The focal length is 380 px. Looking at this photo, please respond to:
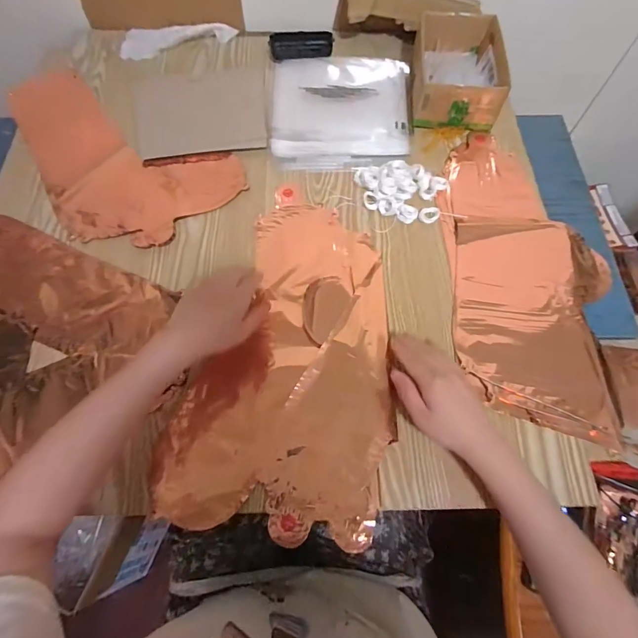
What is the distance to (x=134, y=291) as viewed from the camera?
1.631 ft

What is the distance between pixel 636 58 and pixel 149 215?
0.998m

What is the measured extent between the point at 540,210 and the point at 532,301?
0.152m

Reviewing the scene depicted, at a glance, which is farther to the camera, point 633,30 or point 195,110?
point 633,30

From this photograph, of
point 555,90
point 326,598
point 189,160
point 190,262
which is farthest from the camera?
point 555,90

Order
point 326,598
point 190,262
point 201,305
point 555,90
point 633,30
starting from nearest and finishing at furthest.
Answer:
1. point 201,305
2. point 326,598
3. point 190,262
4. point 633,30
5. point 555,90

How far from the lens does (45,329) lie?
1.563 ft

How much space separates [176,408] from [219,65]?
0.599m

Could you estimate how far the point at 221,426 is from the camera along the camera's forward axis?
42.9 centimetres

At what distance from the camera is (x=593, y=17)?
78.0cm

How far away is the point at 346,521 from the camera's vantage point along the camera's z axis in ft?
1.283

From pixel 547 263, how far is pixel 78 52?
0.850m

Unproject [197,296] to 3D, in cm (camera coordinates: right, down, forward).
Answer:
(-12.5, -2.4, 39.6)

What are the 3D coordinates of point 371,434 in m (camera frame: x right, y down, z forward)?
(0.057, 0.126, 0.419)

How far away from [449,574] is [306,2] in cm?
135.3

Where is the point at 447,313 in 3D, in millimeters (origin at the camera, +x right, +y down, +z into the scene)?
(160, -7, 478)

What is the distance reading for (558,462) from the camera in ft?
1.345

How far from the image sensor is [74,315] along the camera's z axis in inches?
18.88

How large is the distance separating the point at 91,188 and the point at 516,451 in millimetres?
664

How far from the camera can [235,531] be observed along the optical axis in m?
0.493

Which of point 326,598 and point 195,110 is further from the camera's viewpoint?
point 195,110

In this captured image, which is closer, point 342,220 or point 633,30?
point 342,220

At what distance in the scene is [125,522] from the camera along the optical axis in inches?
31.98
